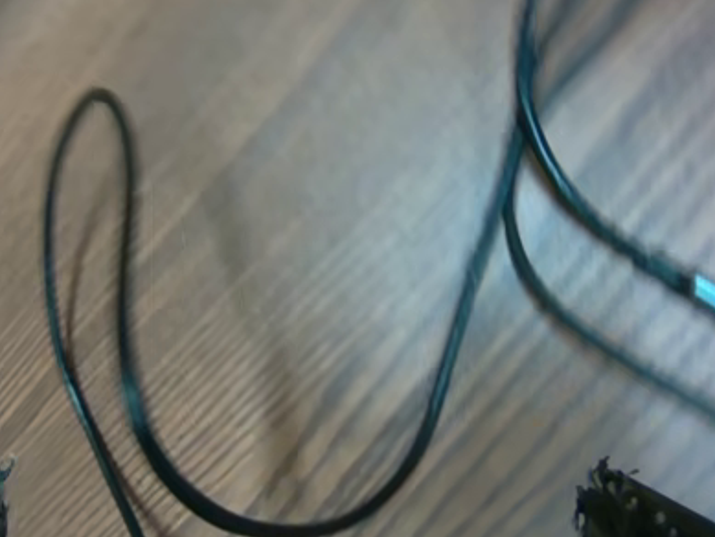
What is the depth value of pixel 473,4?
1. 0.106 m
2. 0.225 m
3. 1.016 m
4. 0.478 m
2. 0.225 m
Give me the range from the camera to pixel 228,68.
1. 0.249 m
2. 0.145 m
1. 0.249 m
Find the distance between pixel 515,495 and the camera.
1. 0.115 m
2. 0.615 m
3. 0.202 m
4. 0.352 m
3. 0.202 m
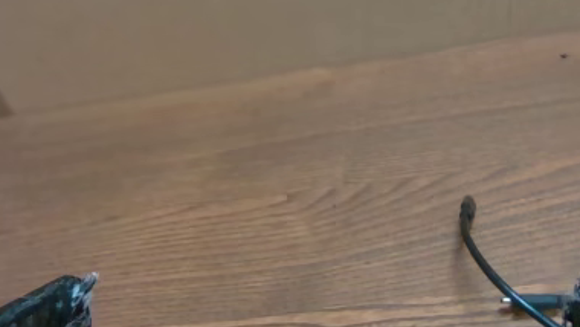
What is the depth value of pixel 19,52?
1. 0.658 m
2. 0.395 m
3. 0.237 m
1. 0.658 m
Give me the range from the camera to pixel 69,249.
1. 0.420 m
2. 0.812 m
1. 0.420 m
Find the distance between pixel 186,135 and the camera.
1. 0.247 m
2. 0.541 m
2. 0.541 m
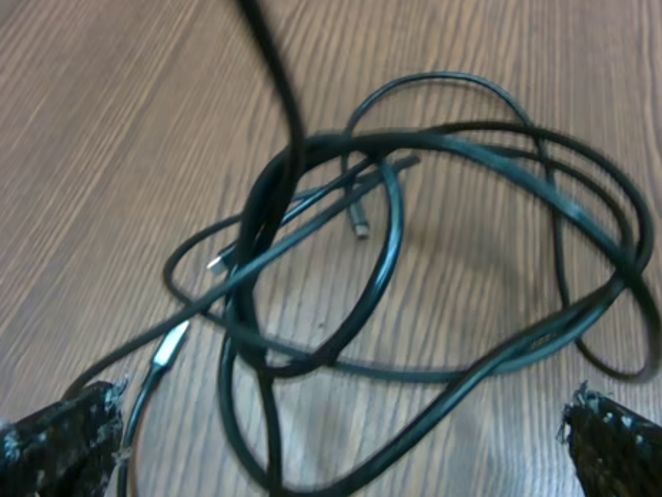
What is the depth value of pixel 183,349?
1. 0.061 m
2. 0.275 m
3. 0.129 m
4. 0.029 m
2. 0.275 m
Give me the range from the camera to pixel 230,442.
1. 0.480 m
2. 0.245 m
2. 0.245 m
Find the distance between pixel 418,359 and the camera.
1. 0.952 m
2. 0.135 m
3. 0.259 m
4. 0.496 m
3. 0.259 m
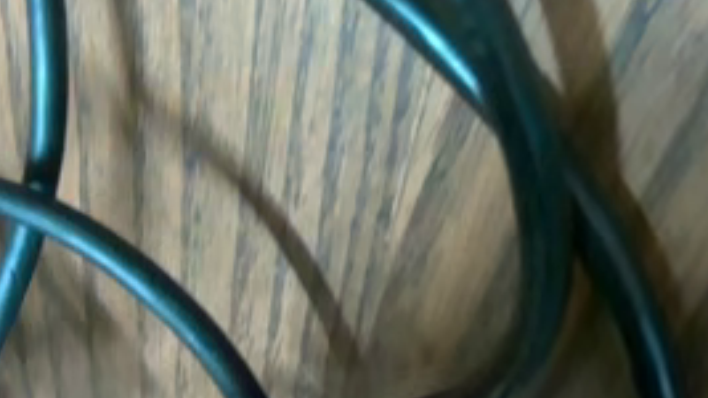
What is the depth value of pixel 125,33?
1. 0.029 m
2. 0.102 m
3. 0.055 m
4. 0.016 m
2. 0.102 m
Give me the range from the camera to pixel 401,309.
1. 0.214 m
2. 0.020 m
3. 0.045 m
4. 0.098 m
4. 0.098 m
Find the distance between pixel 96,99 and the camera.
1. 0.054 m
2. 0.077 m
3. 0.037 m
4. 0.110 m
4. 0.110 m
